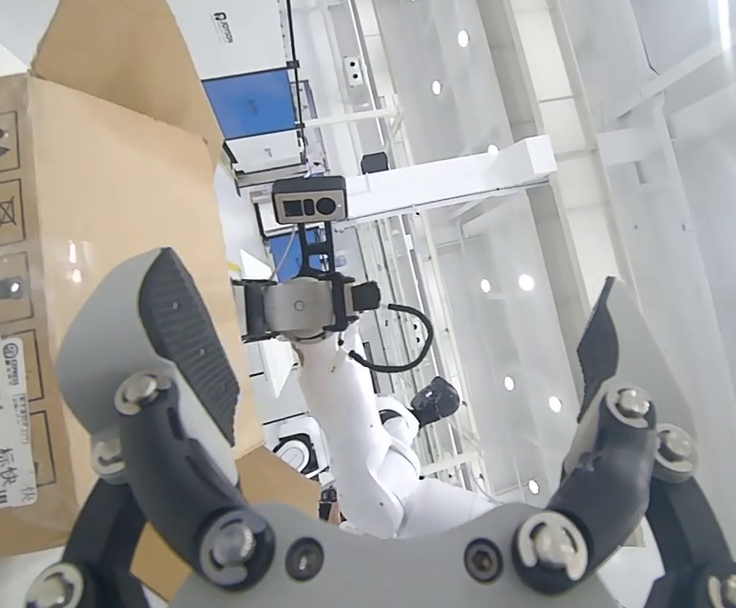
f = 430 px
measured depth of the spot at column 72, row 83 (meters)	0.248
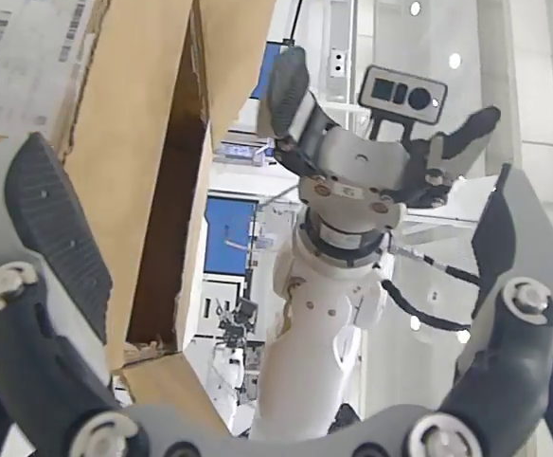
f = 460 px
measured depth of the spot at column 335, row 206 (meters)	0.305
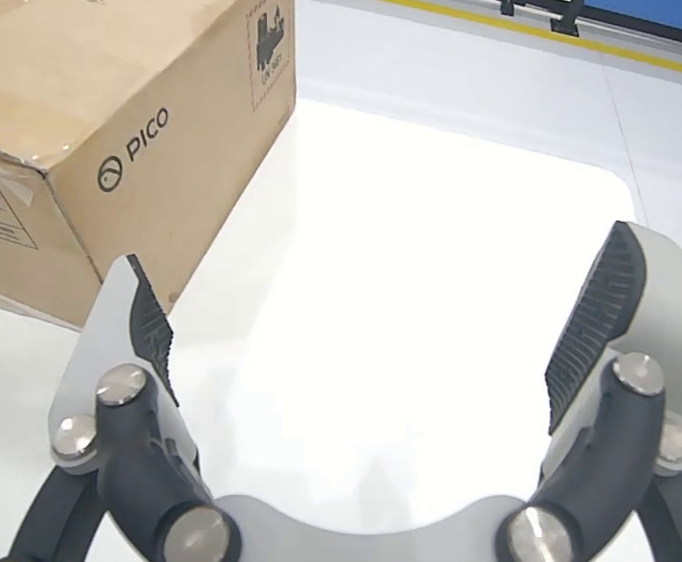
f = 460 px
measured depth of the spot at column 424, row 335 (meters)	0.346
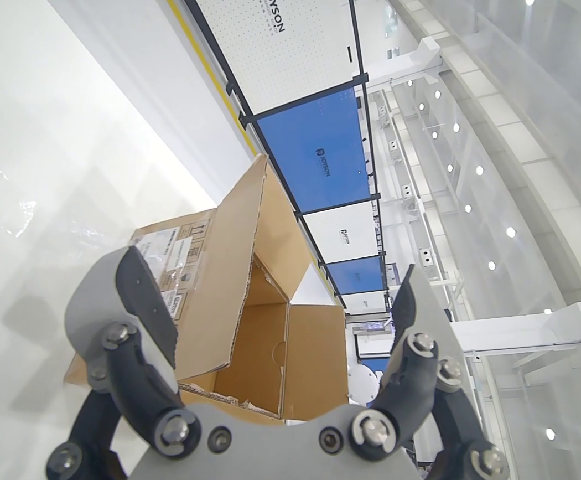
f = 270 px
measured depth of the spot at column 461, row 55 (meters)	5.951
